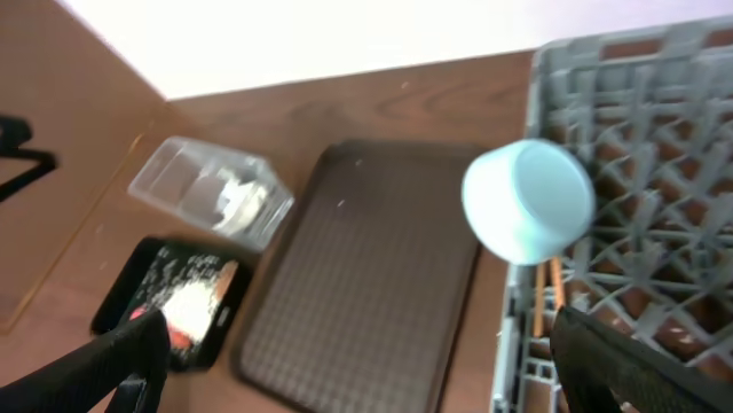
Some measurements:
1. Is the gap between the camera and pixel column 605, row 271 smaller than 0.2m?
No
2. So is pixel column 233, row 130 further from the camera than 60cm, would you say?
Yes
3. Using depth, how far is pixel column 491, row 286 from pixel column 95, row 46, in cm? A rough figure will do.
105
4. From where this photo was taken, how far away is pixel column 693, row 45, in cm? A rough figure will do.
40
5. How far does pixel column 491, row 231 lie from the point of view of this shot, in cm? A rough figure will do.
32
